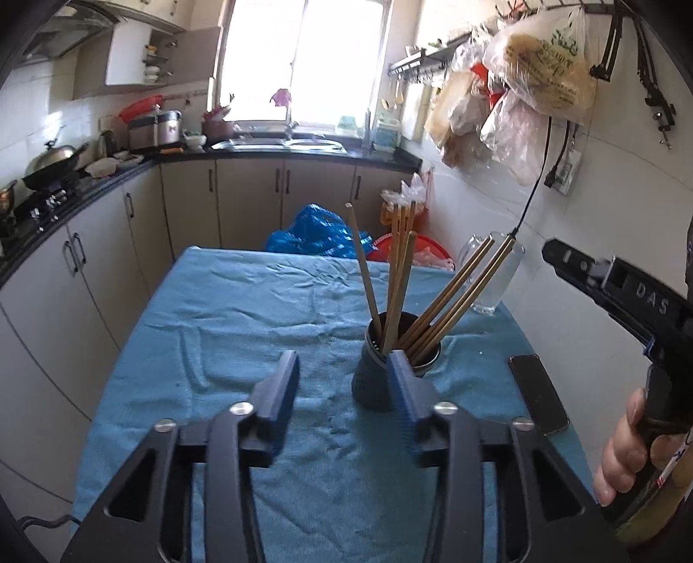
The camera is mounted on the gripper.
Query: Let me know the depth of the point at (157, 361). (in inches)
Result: Roughly 11.4 inches from the viewpoint.
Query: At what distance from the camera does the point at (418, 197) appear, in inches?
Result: 43.9 inches.
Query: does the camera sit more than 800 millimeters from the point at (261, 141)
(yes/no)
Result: yes
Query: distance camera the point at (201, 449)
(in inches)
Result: That's 2.5 inches.
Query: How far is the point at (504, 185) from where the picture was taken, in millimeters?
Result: Somewhere near 669 millimeters.
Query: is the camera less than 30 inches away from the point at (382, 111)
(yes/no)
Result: no
